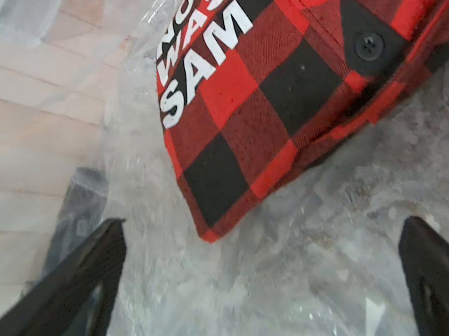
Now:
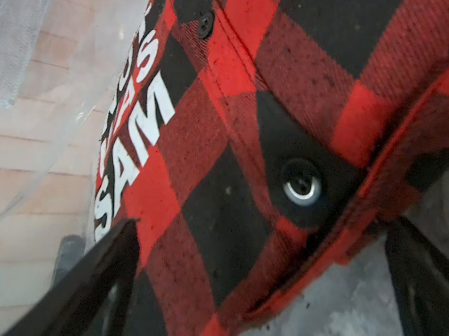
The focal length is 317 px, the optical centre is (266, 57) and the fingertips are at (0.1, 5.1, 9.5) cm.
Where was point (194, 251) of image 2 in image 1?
[269, 110]
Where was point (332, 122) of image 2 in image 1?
[395, 8]
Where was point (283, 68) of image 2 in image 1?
out of view
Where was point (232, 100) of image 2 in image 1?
[316, 7]
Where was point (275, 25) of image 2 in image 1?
out of view
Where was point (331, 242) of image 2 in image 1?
[382, 91]
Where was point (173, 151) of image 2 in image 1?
[251, 50]
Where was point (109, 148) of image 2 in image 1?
[176, 60]
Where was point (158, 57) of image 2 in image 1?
out of view
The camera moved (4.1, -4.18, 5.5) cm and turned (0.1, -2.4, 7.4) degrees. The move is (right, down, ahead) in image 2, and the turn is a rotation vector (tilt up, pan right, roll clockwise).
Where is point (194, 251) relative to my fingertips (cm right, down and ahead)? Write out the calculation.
Same point in image 1: (269, 110)
Lens distortion: small
Corrected for the turn = (269, 110) rotated by (-0.1, 2.4, -7.4) degrees = (289, 109)
Disparity in y = 109 - 251 = -142 px
Pixels from centre = 109 - 57 = 52 px
Depth = (focal length * move down - pixels from centre * move ahead) / disparity = (317 * (-4.18) - 52 * 5.5) / (-142) = (-1325.06 - 286) / (-142) = -1611.06 / (-142) = 11.3 cm
Right of the camera: about -2.6 cm
Down from the camera: about 6.5 cm
From the fingertips = (right, down, depth) - fingertips = (-2.6, 6.5, 11.3) - (0.1, 5.1, 9.5) = (-2.7, 1.4, 1.8) cm
Would closing now pinch that exact spot? no
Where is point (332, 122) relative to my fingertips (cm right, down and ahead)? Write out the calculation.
Same point in image 1: (395, 8)
Lens distortion: small
Corrected for the turn = (395, 8) rotated by (-0.1, 2.4, -7.4) degrees = (403, -10)
Disparity in y = -10 - 122 = -132 px
Pixels from centre = -10 - 57 = -67 px
Depth = (focal length * move down - pixels from centre * move ahead) / disparity = (317 * (-4.18) - (-67) * 5.5) / (-132) = (-1325.06 - (-368.5)) / (-132) = -956.56 / (-132) = 7.2 cm
Right of the camera = (x - centre x) * depth / focal length = (332 - 266) * 7.2 / 317 = 1.5 cm
Down from the camera = (y - centre y) * depth / focal length = (122 - 57) * 7.2 / 317 = 1.5 cm
From the fingertips = (right, down, depth) - fingertips = (1.5, 1.5, 7.2) - (0.1, 5.1, 9.5) = (1.4, -3.6, -2.3) cm
Would closing now pinch that exact spot? no
